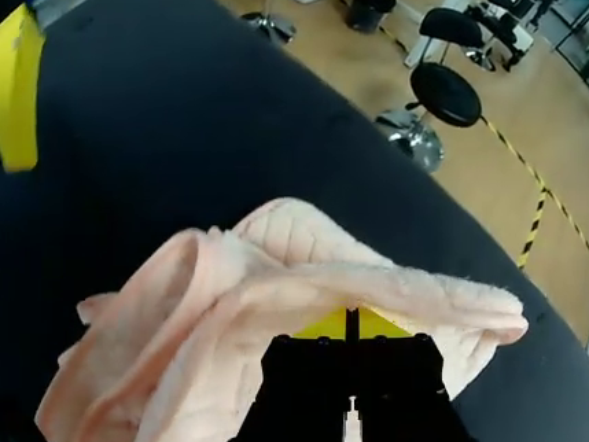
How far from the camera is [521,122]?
1.401m

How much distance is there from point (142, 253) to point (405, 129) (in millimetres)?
1177

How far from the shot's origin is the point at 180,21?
25.3 cm

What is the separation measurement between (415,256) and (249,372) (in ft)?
0.466

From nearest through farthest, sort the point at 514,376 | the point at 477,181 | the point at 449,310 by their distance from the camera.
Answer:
the point at 449,310 → the point at 514,376 → the point at 477,181

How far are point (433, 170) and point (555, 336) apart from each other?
1033 mm

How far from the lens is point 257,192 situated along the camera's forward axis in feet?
0.653

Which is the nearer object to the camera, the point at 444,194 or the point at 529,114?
the point at 444,194

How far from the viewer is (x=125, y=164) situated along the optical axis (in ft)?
0.630

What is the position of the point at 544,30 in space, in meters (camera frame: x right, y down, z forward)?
(3.235, -2.660, 2.156)

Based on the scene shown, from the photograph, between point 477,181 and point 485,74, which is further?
point 485,74

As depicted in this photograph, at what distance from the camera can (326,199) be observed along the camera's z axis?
206 mm

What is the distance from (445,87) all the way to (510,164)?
77.7cm

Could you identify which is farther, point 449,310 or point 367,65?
point 367,65

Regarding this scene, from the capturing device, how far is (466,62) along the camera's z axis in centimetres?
153.4

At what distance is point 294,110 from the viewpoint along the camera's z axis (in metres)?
0.228

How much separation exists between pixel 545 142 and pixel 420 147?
49.29 inches

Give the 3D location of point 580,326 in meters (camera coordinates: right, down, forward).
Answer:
(1.524, 0.632, 0.924)

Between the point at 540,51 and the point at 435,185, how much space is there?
3.904 m

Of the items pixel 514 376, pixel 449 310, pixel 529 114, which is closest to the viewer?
pixel 449 310

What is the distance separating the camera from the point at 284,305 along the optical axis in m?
0.138

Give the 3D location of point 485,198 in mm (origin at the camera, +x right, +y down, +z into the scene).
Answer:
(881, -102, 1133)

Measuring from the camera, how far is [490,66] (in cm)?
156.1
